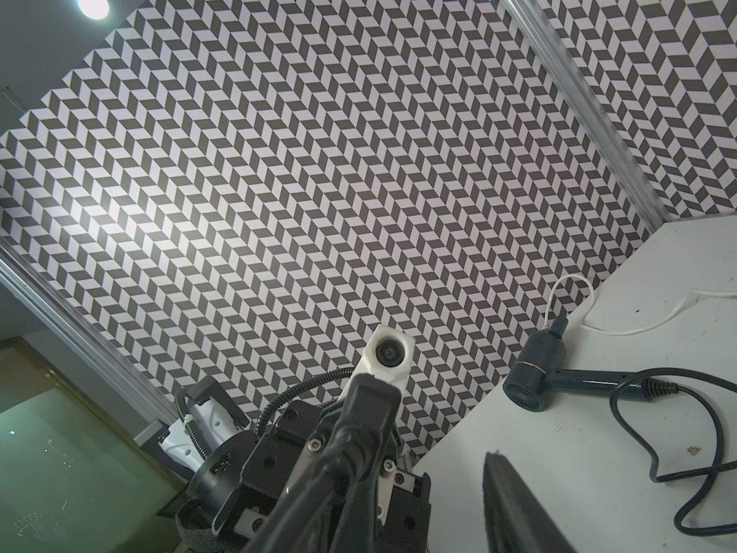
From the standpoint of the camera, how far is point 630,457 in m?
0.310

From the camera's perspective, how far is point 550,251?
64.0 cm

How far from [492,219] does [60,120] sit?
0.805m

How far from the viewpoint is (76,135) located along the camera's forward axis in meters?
0.575

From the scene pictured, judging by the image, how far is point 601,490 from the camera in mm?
308

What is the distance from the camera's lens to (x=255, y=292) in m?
0.616

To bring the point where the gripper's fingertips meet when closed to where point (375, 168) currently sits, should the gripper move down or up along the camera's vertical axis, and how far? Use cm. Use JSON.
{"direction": "up", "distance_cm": 24.9}

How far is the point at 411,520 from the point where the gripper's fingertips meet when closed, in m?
0.106

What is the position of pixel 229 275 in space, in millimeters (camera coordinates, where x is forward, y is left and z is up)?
(611, 266, 1)

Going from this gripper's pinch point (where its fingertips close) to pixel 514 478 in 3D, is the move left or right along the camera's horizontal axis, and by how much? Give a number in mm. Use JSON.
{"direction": "right", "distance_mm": 27}

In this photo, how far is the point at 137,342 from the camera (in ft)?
2.019

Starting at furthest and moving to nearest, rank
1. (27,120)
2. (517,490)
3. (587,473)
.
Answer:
(27,120) > (587,473) > (517,490)

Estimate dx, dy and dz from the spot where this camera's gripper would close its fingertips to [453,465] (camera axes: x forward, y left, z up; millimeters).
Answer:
(408, -134, -241)

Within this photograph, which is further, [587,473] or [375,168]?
[375,168]

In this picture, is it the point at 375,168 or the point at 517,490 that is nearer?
the point at 517,490

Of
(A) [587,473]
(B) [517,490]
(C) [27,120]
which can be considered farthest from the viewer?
(C) [27,120]

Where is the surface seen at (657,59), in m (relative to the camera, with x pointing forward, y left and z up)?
(0.463, -0.447, 0.314)

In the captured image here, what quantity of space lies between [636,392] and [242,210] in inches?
25.80

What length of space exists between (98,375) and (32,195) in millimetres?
319

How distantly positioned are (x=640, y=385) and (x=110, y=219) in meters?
0.853

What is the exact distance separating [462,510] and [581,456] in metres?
0.174

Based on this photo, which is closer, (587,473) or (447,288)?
(587,473)

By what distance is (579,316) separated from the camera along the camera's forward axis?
1.777 ft

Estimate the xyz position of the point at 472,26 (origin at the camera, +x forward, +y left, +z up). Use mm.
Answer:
(599, -203, 450)

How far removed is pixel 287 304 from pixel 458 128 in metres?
0.471

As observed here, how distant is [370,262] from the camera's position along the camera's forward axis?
2.042 ft

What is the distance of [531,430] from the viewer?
43.2cm
